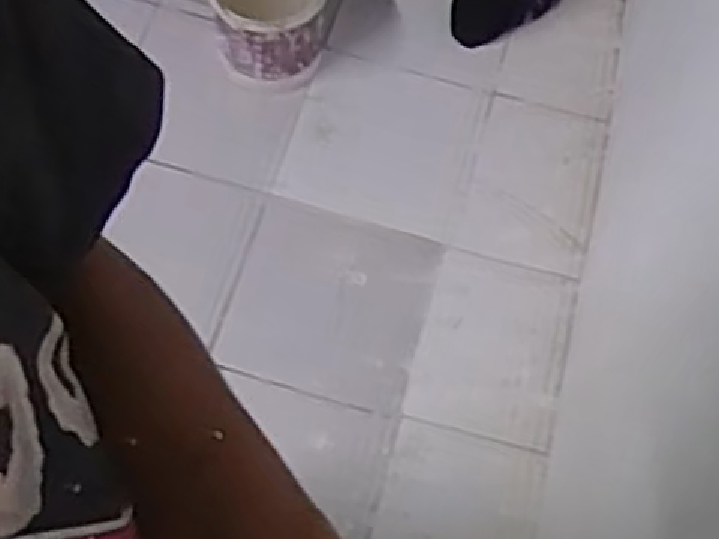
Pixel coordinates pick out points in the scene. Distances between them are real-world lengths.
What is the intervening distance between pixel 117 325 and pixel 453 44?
1.301 meters

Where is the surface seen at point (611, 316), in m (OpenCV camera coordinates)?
(0.349, 0.065, 1.389)

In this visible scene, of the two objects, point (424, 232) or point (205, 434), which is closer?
point (205, 434)

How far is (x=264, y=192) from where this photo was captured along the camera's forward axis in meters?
1.537

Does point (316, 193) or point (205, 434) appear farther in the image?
point (316, 193)

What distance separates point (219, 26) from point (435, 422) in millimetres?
685

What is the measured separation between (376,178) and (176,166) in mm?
306

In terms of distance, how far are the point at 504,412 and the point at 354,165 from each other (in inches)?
17.24

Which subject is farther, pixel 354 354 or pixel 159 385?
pixel 354 354

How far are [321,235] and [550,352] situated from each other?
0.380 m

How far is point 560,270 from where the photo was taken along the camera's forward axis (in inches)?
58.94

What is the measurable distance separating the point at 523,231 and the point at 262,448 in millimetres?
1156

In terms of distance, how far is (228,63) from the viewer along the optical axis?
157.1cm

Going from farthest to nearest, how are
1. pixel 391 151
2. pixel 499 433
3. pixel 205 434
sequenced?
pixel 391 151
pixel 499 433
pixel 205 434

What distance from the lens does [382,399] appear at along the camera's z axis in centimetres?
145.2

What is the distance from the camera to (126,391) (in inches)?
16.09

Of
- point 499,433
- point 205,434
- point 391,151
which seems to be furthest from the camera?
point 391,151

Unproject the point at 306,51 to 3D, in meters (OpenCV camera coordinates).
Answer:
(-0.082, -0.335, 1.545)

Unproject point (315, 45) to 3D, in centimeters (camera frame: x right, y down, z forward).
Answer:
(-6.8, -34.5, 155.0)

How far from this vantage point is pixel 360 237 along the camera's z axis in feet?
4.985

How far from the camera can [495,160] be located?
1.566m

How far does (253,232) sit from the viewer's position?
1.526 meters

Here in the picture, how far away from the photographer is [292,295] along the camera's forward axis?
1.499 meters
